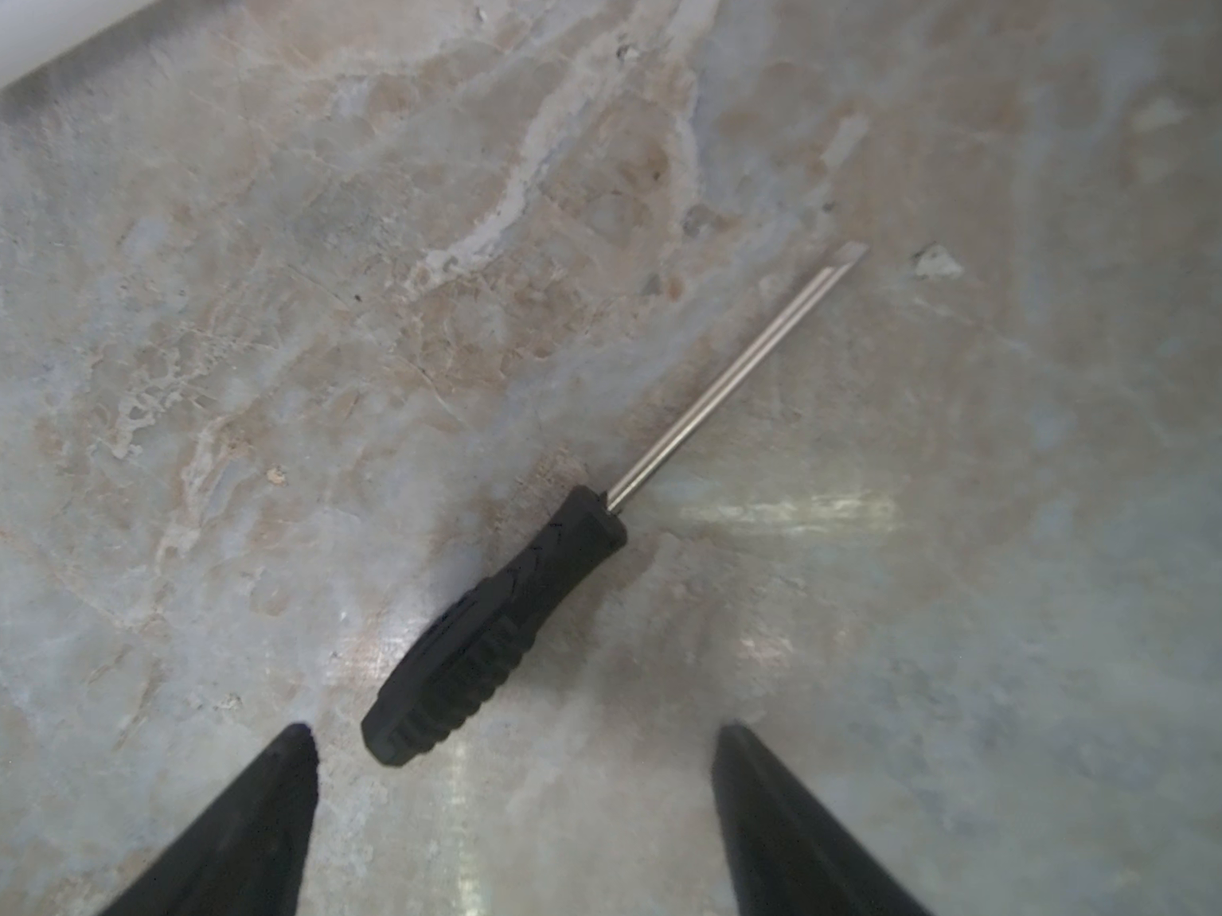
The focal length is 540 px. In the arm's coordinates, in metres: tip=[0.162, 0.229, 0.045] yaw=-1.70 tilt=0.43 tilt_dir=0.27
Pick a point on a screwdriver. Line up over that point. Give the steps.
Screwdriver: pixel (494, 626)
Going straight down, the gripper lands at: (565, 667)
Gap right in the picture ≈ -0.014 m
Gap up in the picture ≈ 0.013 m
Picture right, in the arm's axes = (cos(yaw), sin(yaw)) = (cos(-1.70), sin(-1.70)) = (-0.129, -0.992)
Picture up, in the arm's axes = (-sin(yaw), cos(yaw)) = (0.992, -0.129)
Move = gap right * picture right + gap up * picture up = -0.014 * (-0.129, -0.992) + 0.013 * (0.992, -0.129) = (0.015, 0.012) m
New position = tip + move = (0.162, 0.229) + (0.015, 0.012) = (0.177, 0.241) m
Distance to move = sqrt(0.015^2 + 0.012^2) = 0.019 m
Lined up already (within 0.02 m)? 0.019 < 0.02, so yes
